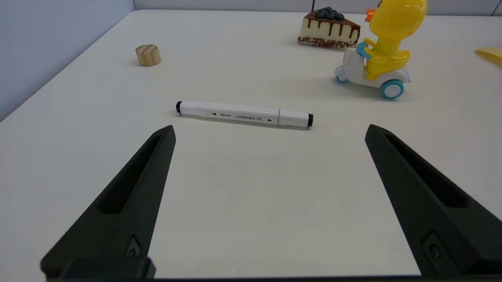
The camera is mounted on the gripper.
Operator: If I'm looking through this camera, how far away is the marker at (243,114) in centimeters?
Robot: Approximately 28.0 centimetres
Operator: Quick check: width of the small wooden cylinder at (148,55) in centimeters?
Robot: Approximately 3.3 centimetres
Operator: Identify the one closer to the camera: the cake slice at (329,28) or the yellow duck toy at (382,55).
Robot: The yellow duck toy
Operator: depth of the small wooden cylinder at (148,55)
In centimeters, please.
Robot: Approximately 37.0 centimetres
